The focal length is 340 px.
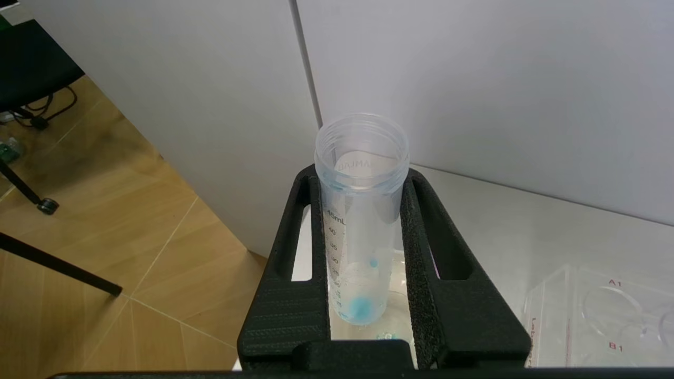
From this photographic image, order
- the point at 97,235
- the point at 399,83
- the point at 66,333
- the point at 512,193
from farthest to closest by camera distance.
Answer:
the point at 97,235
the point at 66,333
the point at 512,193
the point at 399,83

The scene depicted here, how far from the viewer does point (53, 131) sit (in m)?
1.740

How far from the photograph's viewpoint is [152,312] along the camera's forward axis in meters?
1.135

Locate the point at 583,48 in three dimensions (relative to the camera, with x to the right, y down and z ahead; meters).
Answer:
(0.144, -0.080, 0.194)

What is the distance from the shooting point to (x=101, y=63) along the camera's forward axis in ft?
1.605

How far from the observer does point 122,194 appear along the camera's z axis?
144.1cm

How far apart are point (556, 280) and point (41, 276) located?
5.452 feet

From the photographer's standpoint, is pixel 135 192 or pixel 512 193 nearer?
pixel 512 193

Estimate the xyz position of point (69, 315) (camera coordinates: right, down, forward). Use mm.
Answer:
(-924, 451, 1178)

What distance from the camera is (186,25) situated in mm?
337

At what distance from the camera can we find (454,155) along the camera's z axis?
0.318m

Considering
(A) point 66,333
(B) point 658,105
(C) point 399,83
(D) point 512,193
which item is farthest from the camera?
(A) point 66,333

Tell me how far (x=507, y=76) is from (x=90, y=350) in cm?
140.3

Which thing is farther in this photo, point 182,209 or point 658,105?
point 182,209

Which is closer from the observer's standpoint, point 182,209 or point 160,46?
point 160,46

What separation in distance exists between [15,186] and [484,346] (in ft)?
7.016

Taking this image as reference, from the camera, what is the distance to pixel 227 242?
1234mm

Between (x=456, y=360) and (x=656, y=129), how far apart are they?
0.815ft

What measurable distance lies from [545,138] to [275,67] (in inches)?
9.50

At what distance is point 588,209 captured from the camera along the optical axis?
0.980ft

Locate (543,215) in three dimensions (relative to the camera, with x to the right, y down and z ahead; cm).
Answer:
(18.9, 2.6, 30.3)

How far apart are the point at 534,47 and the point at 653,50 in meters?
0.056

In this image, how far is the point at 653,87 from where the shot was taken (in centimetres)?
19.7
